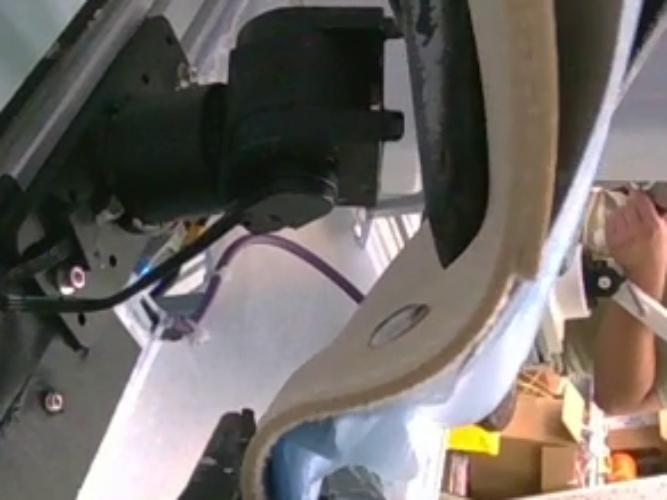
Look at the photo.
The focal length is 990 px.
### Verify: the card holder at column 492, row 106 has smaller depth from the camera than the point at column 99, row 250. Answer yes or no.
Yes

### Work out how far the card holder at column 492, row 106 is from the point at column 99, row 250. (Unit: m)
Roughly 0.377 m.

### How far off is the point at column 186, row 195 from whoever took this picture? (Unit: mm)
459 mm.

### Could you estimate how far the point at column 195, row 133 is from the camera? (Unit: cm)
44.9 cm.

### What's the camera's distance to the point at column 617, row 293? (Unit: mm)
Looks like 1473 mm.

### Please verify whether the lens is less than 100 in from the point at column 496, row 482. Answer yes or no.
No

